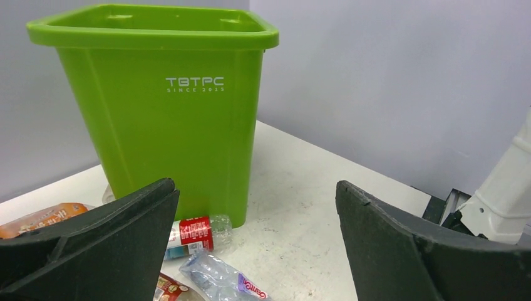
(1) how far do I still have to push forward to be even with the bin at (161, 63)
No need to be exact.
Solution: around 22 cm
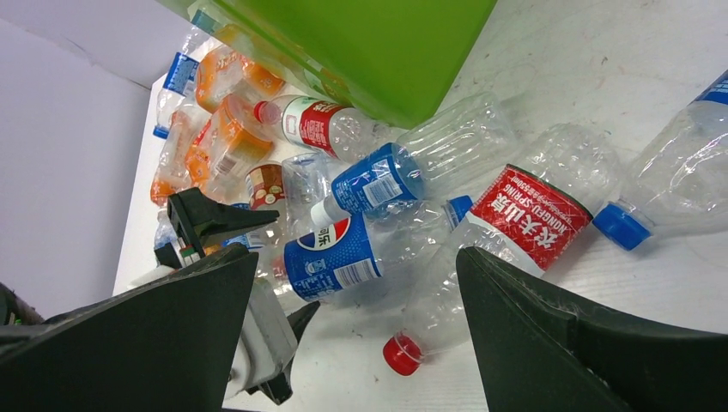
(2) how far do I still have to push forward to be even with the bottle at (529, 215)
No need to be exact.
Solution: around 8 cm
